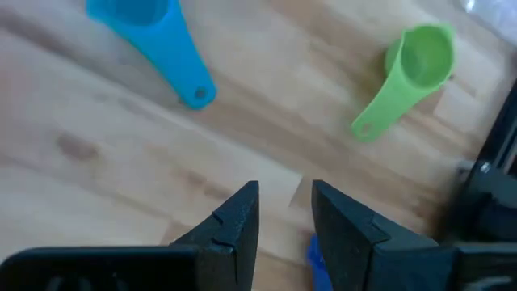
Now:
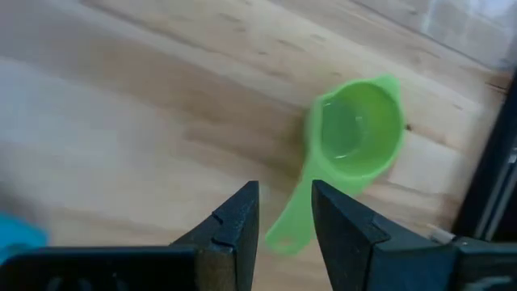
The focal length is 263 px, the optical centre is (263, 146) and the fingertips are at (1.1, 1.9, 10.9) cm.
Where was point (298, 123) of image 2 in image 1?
[380, 55]
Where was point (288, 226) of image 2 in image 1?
[371, 116]
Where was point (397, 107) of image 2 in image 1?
[451, 47]
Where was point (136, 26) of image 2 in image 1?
out of view
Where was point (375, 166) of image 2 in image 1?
[430, 85]
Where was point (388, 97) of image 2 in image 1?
[446, 40]
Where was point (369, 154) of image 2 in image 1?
[427, 79]
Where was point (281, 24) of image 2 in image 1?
out of view
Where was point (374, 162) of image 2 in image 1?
[431, 85]
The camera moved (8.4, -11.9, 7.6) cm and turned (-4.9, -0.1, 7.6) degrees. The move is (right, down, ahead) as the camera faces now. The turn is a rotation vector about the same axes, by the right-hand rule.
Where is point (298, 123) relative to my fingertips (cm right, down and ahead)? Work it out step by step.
Same point in image 1: (380, 55)
Lens distortion: small
With the camera's turn undone = (380, 55) rotated by (4.9, 0.1, -7.6) degrees = (370, 13)
Shift in y = 13 - 123 = -110 px
Pixels from centre = 13 - 146 = -133 px
Depth = (focal length * move down - pixels from centre * move ahead) / shift = (263 * (-11.9) - (-133) * 7.6) / (-110) = (-3129.7 - (-1010.8)) / (-110) = -2118.9 / (-110) = 19.3 cm
Right of the camera = (x - centre x) * depth / focal length = (298 - 263) * 19.3 / 263 = 2.6 cm
Down from the camera = (y - centre y) * depth / focal length = (123 - 146) * 19.3 / 263 = -1.7 cm
From the fingertips = (right, down, depth) - fingertips = (2.6, -1.7, 19.3) - (1.1, 1.9, 10.9) = (1.5, -3.6, 8.4) cm
If I closed now, would that point be between the fingertips? no
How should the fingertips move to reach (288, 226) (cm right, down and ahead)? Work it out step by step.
Same point in image 1: (371, 116)
Lens distortion: small
With the camera's turn undone = (371, 116) rotated by (4.9, 0.1, -7.6) degrees = (367, 79)
Shift in y = 79 - 226 = -147 px
Pixels from centre = 79 - 146 = -67 px
Depth = (focal length * move down - pixels from centre * move ahead) / shift = (263 * (-11.9) - (-67) * 7.6) / (-147) = (-3129.7 - (-509.2)) / (-147) = -2620.5 / (-147) = 17.8 cm
Right of the camera = (x - centre x) * depth / focal length = (288 - 263) * 17.8 / 263 = 1.7 cm
Down from the camera = (y - centre y) * depth / focal length = (226 - 146) * 17.8 / 263 = 5.4 cm
From the fingertips = (right, down, depth) - fingertips = (1.7, 5.4, 17.8) - (1.1, 1.9, 10.9) = (0.6, 3.5, 6.9) cm
If I closed now, would that point be between the fingertips? no
